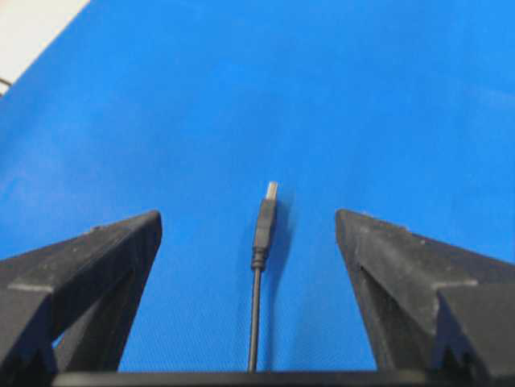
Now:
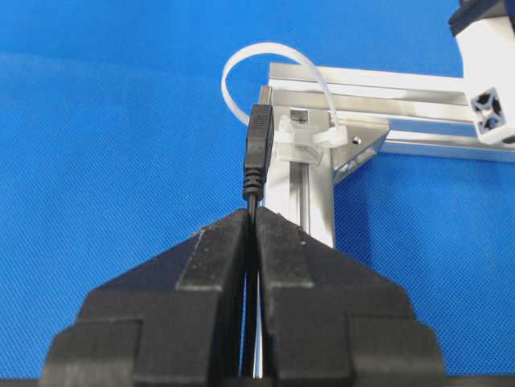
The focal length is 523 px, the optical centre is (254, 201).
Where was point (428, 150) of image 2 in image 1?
out of view
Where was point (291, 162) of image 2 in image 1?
out of view
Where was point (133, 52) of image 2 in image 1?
[430, 44]
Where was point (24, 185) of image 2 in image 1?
[341, 128]
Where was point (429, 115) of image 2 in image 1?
out of view
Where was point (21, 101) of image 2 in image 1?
[336, 66]
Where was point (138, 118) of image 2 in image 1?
[437, 95]
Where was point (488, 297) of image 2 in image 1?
out of view
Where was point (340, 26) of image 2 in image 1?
out of view
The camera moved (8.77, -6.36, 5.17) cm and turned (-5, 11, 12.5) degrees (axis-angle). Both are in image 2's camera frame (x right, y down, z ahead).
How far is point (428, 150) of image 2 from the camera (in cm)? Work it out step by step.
In image 1: out of view, so can't triangulate
Estimated depth ~ 24.7 cm
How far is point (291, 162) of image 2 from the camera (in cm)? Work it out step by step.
In image 1: out of view, so can't triangulate
Estimated depth ~ 21.8 cm
